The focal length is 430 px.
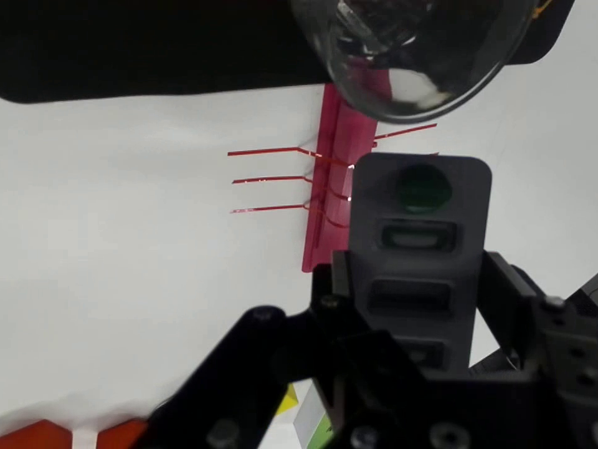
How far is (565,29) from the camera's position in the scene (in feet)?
1.02

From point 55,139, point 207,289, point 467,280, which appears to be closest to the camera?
point 467,280

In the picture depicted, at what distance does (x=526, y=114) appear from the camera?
0.36 meters

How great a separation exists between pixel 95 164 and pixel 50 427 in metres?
0.33

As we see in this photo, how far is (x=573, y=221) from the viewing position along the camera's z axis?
0.53m

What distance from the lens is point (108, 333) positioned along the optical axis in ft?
1.27

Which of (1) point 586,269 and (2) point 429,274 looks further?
(1) point 586,269

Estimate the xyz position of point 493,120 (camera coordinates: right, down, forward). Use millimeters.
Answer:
(167, -89, 355)

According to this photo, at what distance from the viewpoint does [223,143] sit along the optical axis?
0.29m

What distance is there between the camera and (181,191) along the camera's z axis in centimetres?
30.5

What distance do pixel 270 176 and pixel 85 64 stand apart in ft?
0.45

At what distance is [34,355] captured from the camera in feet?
1.24

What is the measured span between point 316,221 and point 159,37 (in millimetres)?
181

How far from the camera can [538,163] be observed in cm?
41.7

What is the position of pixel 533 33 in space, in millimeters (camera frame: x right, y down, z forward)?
(172, -140, 301)

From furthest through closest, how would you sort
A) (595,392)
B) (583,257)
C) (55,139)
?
1. (583,257)
2. (55,139)
3. (595,392)

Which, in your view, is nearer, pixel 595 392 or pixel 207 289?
pixel 595 392

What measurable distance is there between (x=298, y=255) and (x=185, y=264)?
0.328 feet

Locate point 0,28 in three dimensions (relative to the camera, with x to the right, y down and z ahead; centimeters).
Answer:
(-13.7, -9.1, 20.9)

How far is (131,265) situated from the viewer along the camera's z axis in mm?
338

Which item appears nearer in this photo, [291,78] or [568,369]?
[568,369]

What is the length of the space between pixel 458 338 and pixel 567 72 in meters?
0.30

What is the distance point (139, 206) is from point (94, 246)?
4.7 centimetres
